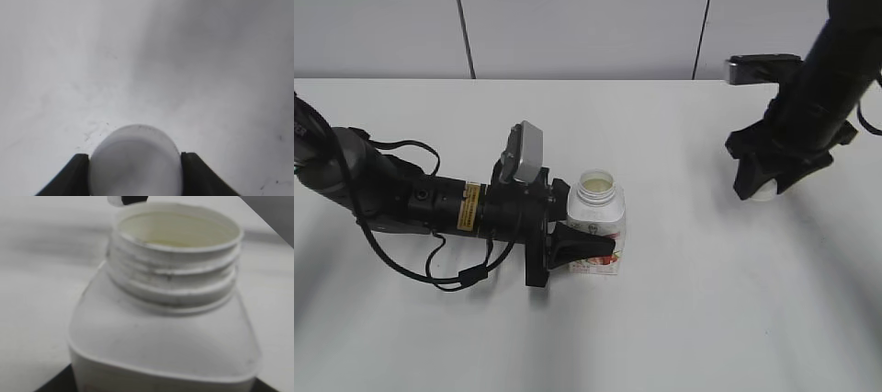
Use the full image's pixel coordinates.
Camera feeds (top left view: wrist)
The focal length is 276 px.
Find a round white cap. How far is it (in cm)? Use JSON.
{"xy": [135, 175], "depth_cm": 10.9}
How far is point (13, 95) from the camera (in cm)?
19.5
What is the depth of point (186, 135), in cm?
18.1
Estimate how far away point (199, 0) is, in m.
0.16
